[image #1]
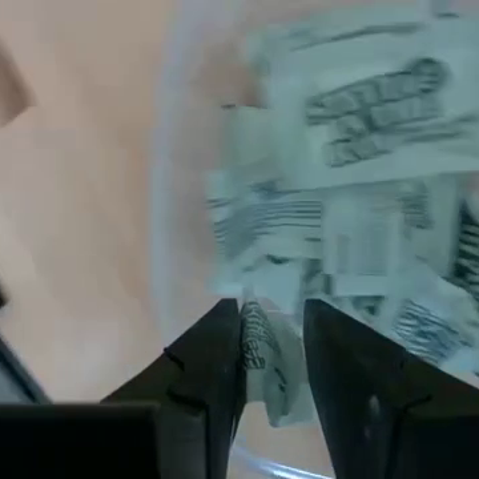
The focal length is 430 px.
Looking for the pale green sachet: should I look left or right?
right
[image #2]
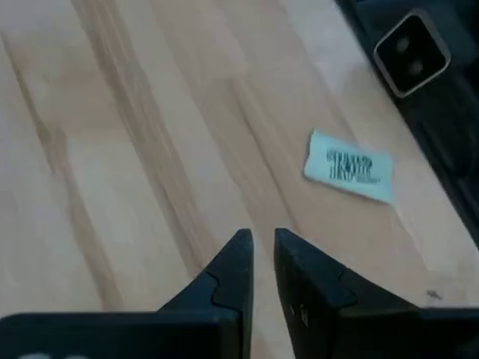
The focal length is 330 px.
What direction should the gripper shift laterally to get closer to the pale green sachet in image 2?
right
